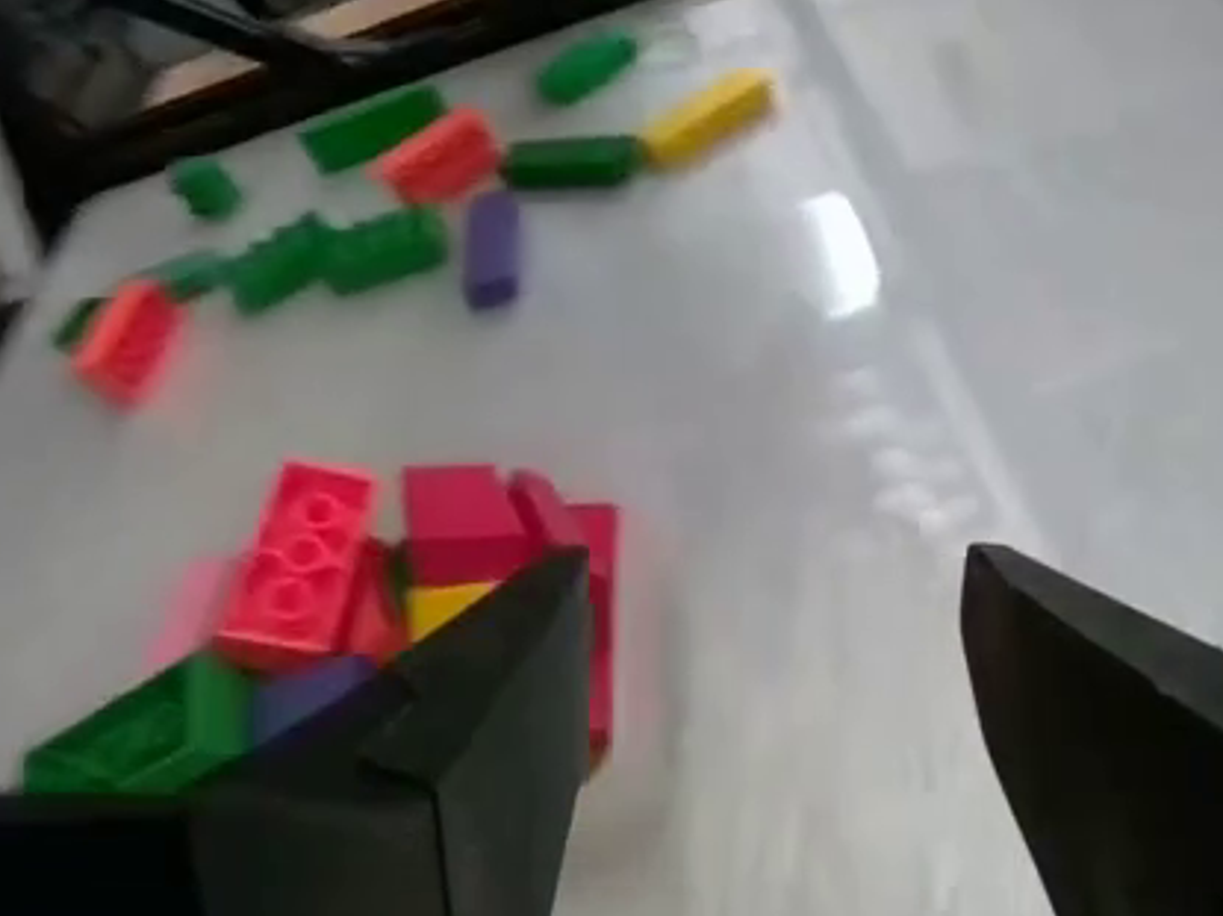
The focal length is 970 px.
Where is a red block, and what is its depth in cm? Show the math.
Location: (437, 163)
Edges: (399, 190), (490, 129)
Size in pixels = √((490 − 399)² + (190 − 129)²) = 110 px
Actual size ≈ 6.0 cm
Distance from the camera = focal length × actual size / size in pixels = 970 × 6.0 / 110 = 52.9 cm
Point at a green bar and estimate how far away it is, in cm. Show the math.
Location: (378, 122)
Edges: (307, 155), (440, 100)
Size in pixels = √((440 − 307)² + (155 − 100)²) = 144 px
Actual size ≈ 9.1 cm
Distance from the camera = focal length × actual size / size in pixels = 970 × 9.1 / 144 = 61.3 cm
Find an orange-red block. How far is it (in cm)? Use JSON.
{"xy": [137, 325], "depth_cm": 51.4}
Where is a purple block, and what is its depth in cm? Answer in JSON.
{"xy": [490, 263], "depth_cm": 46.3}
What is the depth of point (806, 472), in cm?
35.1
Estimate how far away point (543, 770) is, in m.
0.080
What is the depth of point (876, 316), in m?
0.391
